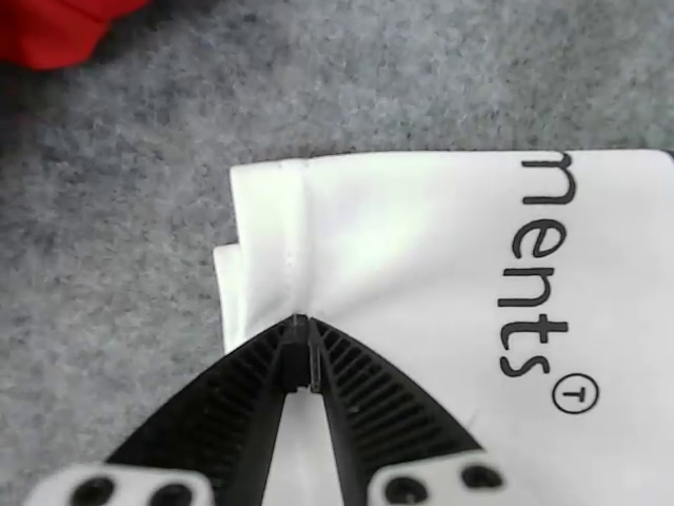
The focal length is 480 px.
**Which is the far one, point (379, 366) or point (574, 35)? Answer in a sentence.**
Point (574, 35) is more distant.

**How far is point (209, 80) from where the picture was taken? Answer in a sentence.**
It's roughly 0.12 meters from the lens.

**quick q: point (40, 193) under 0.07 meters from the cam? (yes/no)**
no

